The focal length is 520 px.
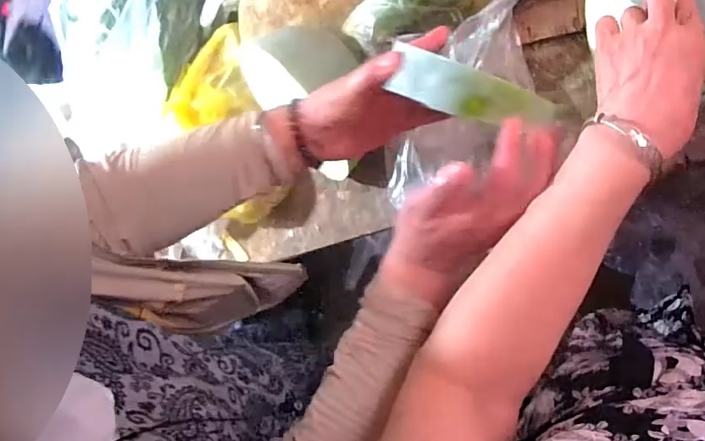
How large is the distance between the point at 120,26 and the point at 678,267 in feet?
4.018

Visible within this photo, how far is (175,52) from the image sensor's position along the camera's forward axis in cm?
81.5

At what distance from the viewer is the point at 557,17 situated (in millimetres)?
512

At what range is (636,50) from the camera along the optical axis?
0.290 meters

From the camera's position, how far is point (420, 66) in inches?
13.95

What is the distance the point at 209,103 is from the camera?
75.1 cm

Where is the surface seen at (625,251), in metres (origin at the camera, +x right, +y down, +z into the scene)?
(0.611, 0.087, 1.070)

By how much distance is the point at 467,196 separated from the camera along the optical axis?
0.352m

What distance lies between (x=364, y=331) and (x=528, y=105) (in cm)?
21.7

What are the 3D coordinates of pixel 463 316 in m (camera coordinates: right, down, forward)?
(0.070, 0.064, 0.335)

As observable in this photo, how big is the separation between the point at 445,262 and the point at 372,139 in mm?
148

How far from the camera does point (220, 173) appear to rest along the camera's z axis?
1.486 feet

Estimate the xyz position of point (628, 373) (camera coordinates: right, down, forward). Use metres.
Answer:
(0.220, 0.138, 0.384)

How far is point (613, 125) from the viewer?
289 millimetres

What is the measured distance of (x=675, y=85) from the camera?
0.272 metres
